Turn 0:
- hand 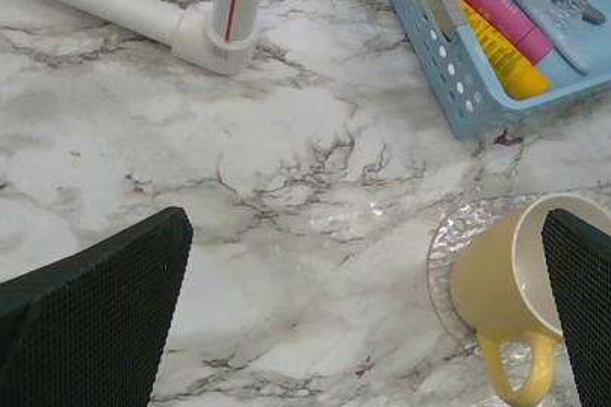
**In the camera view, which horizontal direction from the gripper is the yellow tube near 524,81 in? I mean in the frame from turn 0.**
right

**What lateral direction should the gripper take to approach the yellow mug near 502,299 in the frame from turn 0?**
right

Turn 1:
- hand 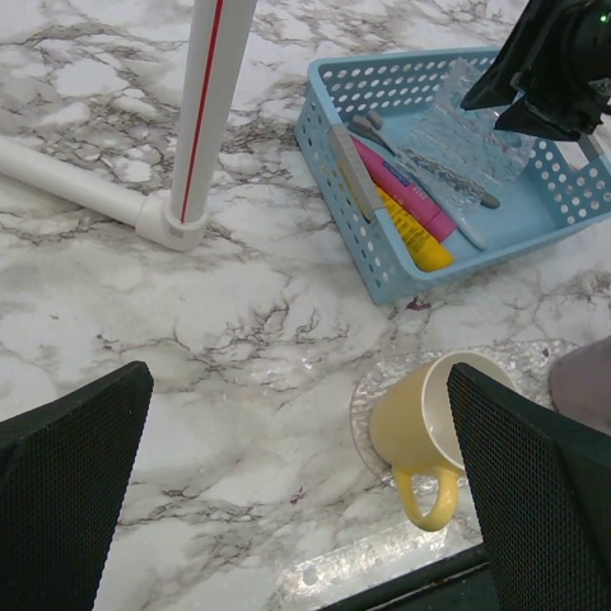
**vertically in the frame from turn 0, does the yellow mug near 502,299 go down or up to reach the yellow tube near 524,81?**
up

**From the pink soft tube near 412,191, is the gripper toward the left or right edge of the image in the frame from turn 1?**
left

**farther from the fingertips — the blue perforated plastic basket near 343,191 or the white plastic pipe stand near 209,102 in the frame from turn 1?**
the blue perforated plastic basket

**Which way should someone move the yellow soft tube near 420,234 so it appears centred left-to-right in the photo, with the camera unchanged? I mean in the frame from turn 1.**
left

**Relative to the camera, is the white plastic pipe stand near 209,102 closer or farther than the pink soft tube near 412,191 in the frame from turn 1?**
closer

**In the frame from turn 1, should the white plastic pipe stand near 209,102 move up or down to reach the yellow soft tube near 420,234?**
down

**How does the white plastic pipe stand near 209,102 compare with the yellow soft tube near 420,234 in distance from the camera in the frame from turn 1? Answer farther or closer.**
closer

